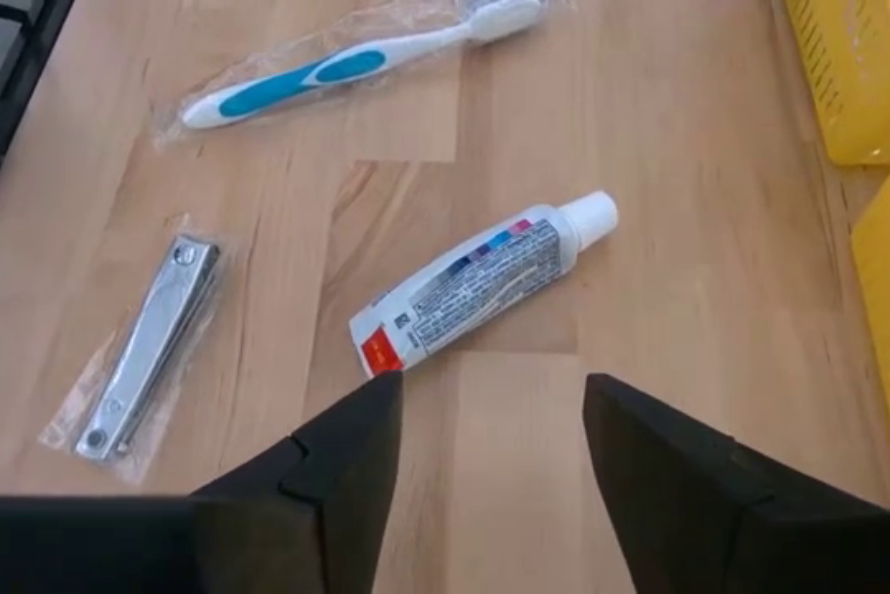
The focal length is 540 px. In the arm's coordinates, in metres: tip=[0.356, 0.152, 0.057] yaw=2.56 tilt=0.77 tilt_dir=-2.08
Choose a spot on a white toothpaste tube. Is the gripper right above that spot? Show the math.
White toothpaste tube: at (518, 256)
Where the gripper would land: (502, 444)
Offset right in the picture ≈ 0.006 m
Offset up in the picture ≈ 0.054 m
Picture right, in the arm's axes = (cos(yaw), sin(yaw)) = (cos(2.56), sin(2.56)) = (-0.836, 0.549)
Picture up, in the arm's axes = (-sin(yaw), cos(yaw)) = (-0.549, -0.836)
Move = offset right * picture right + offset up * picture up = 0.006 * (-0.836, 0.549) + 0.054 * (-0.549, -0.836) = (-0.035, -0.042) m
Goal = tip + move = (0.356, 0.152) + (-0.035, -0.042) = (0.321, 0.110) m
Distance to move = sqrt((-0.035)^2 + (-0.042)^2) = 0.055 m
Lined up (within 0.02 m)? 0.055 >= 0.02, so no
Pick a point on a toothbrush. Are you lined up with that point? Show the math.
Toothbrush: at (239, 98)
Where the gripper would land: (502, 444)
Offset right in the picture ≈ -0.105 m
Offset up in the picture ≈ 0.140 m
Picture right, in the arm's axes = (cos(yaw), sin(yaw)) = (cos(2.56), sin(2.56)) = (-0.836, 0.549)
Picture up, in the arm's axes = (-sin(yaw), cos(yaw)) = (-0.549, -0.836)
Move = offset right * picture right + offset up * picture up = -0.105 * (-0.836, 0.549) + 0.140 * (-0.549, -0.836) = (0.011, -0.175) m
Goal = tip + move = (0.356, 0.152) + (0.011, -0.175) = (0.367, -0.023) m
Distance to move = sqrt(0.011^2 + (-0.175)^2) = 0.175 m
Lined up (within 0.02 m)? 0.175 >= 0.02, so no
